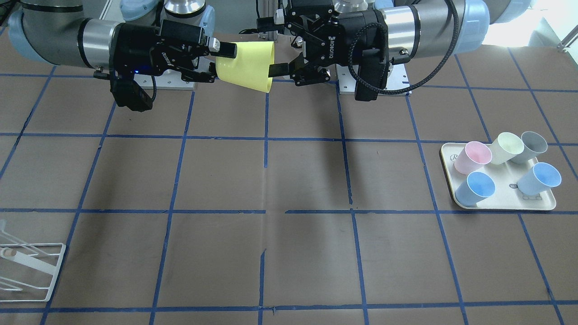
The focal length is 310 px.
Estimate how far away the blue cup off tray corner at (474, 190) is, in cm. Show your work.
Physical span ≈ 10.5 cm
Opposite edges: (460, 205), (488, 176)
Span in pixels = sqrt((488 - 460)^2 + (205 - 176)^2) = 40 px
Depth = focal length * physical span / span in pixels = 310 * 10.5 / 40 = 81.4 cm
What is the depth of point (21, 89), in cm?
102.0
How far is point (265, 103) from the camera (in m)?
1.03
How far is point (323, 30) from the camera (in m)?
0.44
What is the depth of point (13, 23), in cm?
45.2
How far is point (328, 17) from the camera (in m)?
0.43
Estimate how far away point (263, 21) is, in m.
0.43
